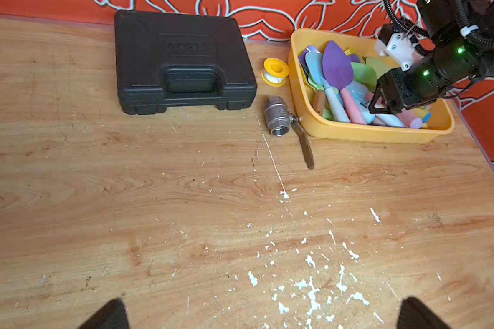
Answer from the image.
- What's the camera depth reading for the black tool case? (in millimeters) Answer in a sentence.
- The range from the camera to the black tool case is 494 mm.
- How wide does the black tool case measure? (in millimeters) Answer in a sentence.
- The real width of the black tool case is roughly 227 mm.
